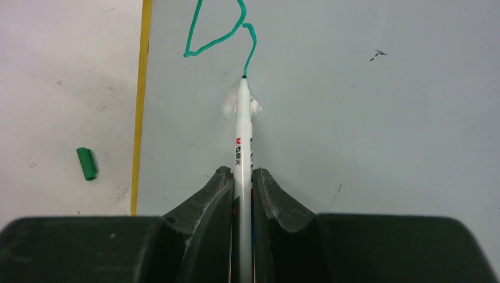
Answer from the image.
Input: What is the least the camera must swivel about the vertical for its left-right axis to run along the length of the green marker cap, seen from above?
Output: 62°.
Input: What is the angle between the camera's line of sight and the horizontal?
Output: 66°.
